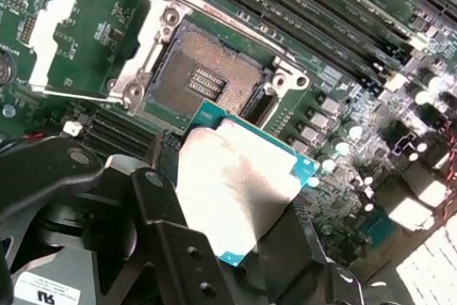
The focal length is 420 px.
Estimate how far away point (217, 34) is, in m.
0.231
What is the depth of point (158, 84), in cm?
24.6
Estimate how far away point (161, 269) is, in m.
0.084
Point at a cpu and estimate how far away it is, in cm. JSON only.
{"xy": [242, 182], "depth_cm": 14.7}
